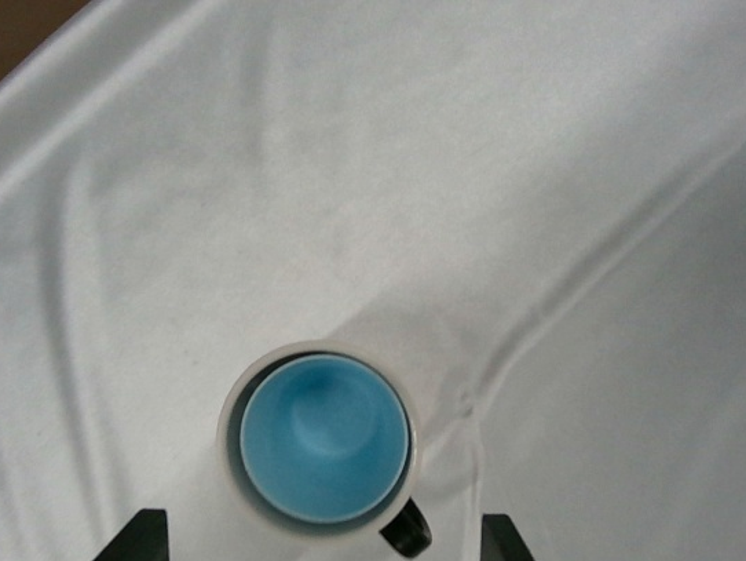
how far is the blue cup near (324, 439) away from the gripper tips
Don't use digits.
Ninety-six millimetres
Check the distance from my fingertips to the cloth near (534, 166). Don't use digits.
Two hundred fifty-nine millimetres
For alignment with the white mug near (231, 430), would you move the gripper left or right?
Left
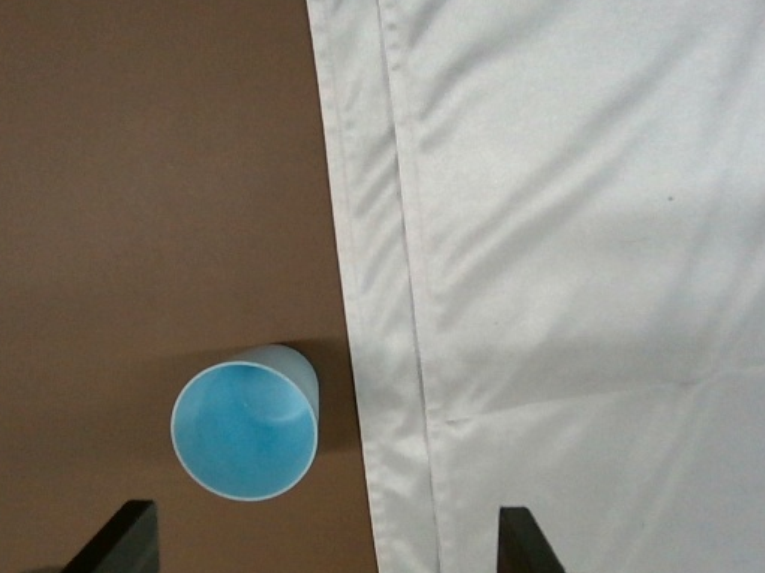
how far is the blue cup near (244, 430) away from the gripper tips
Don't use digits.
Two hundred twelve millimetres
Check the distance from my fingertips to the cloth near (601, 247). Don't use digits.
Two hundred sixty-four millimetres
